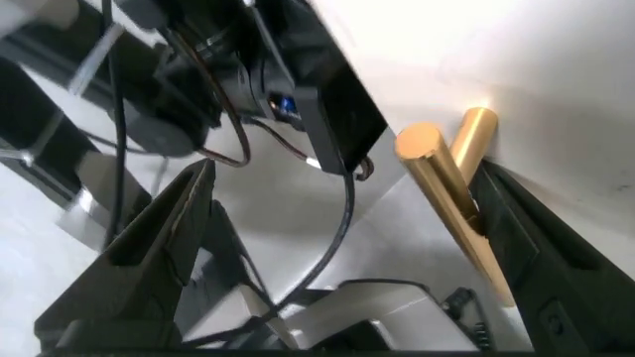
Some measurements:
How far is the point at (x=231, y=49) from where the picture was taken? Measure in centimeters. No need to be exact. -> about 22 cm
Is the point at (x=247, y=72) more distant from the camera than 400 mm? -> no
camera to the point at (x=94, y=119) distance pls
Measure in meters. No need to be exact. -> about 0.51 m
